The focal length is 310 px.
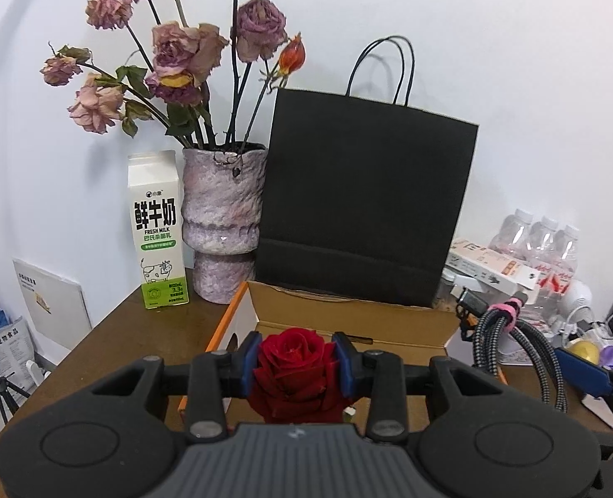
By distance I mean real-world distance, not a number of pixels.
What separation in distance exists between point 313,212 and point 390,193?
10.1 cm

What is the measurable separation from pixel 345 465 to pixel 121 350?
40.4 cm

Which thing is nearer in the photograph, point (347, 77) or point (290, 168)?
point (290, 168)

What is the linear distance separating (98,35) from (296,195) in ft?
1.890

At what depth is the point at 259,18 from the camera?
0.247 m

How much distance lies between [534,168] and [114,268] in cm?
89.7

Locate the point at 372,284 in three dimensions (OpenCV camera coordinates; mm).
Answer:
(91, 48, 414)

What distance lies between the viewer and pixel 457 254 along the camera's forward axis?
1.324 ft

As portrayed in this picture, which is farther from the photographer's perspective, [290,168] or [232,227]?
[232,227]

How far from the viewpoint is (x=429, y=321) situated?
1.357ft

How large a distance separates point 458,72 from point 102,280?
0.879 metres

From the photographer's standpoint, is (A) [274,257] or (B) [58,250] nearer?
(A) [274,257]

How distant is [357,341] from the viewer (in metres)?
0.431

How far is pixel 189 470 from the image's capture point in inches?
1.68

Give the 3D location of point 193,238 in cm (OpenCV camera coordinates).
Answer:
(-16.0, -1.6, 42.0)

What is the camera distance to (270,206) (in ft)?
1.318

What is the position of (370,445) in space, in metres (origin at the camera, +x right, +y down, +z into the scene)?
(0.013, 0.039, 0.053)

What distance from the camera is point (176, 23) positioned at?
0.237m

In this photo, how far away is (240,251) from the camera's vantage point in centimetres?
43.2

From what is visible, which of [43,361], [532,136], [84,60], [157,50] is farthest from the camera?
[43,361]

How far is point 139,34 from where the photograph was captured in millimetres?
422

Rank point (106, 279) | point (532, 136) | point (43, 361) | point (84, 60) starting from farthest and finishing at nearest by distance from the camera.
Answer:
1. point (43, 361)
2. point (106, 279)
3. point (532, 136)
4. point (84, 60)

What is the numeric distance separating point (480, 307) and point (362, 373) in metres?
0.117
